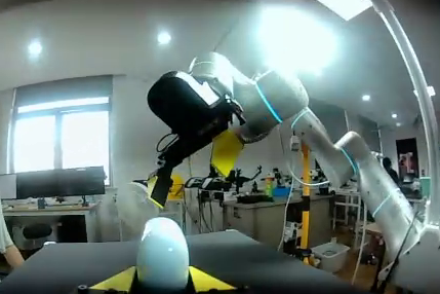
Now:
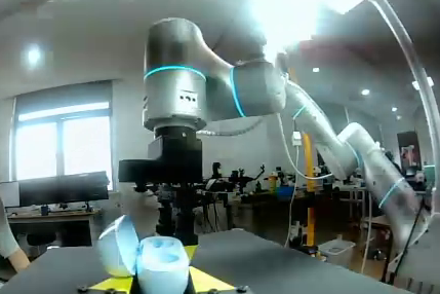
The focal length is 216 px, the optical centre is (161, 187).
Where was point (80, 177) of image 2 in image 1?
[78, 171]
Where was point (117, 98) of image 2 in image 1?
[117, 93]
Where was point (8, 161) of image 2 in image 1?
[6, 153]
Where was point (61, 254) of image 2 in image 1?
[58, 250]
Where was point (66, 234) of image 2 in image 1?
[60, 228]
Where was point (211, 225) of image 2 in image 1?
[207, 223]
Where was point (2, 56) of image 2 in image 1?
[3, 47]
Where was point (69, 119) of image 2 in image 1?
[68, 113]
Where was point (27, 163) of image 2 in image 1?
[24, 156]
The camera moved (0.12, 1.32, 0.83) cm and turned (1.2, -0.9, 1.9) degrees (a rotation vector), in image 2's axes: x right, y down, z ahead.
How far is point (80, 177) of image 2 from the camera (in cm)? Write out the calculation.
In image 1: (78, 171)
Lens distortion: small
With the camera's turn undone = (78, 171) rotated by (-1.2, 0.9, -1.9) degrees = (82, 178)
Shift in x = 82 - 80 = 2 px, too small to triangulate
Depth ≈ 231.0 cm
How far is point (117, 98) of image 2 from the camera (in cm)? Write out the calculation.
In image 1: (117, 93)
Lens distortion: too large to triangulate
Depth ≈ 275.5 cm
